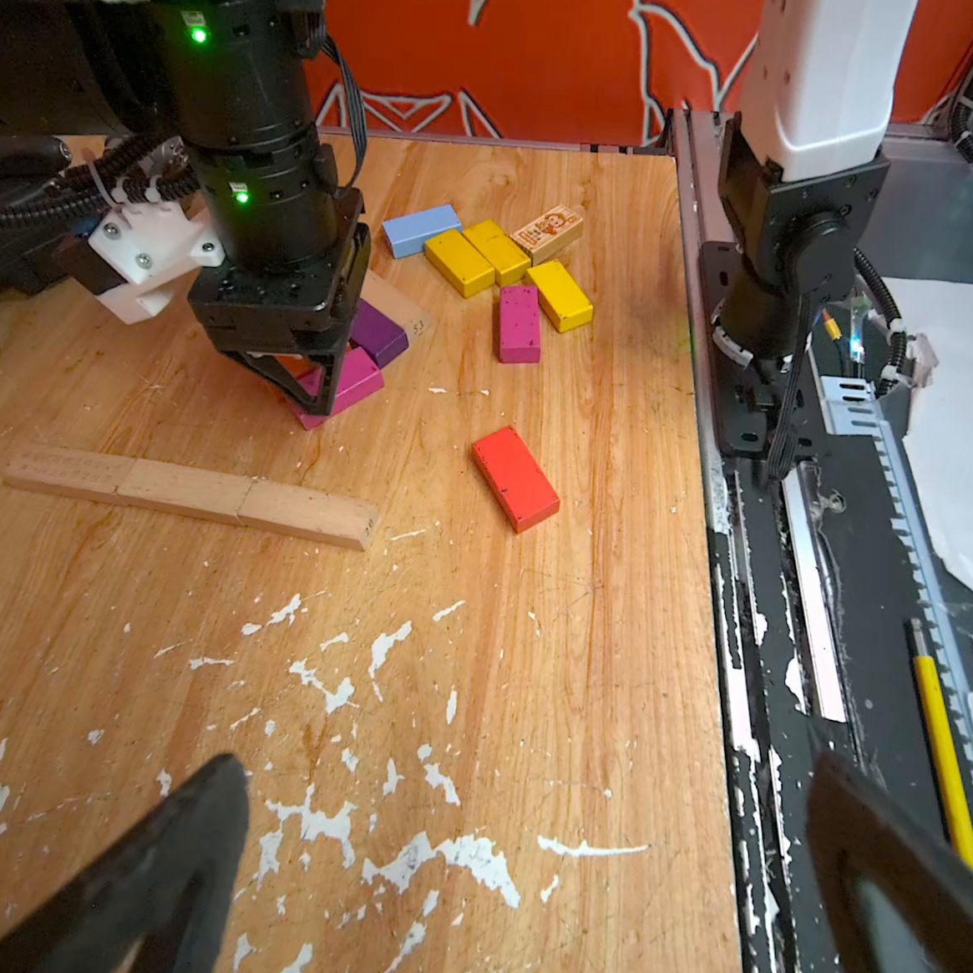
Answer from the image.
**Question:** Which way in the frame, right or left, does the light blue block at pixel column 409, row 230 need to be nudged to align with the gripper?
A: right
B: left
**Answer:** A

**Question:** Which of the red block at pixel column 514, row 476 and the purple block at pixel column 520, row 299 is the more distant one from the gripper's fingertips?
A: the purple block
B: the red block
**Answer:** A

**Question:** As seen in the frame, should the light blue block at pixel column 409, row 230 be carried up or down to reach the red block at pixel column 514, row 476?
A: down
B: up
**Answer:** A

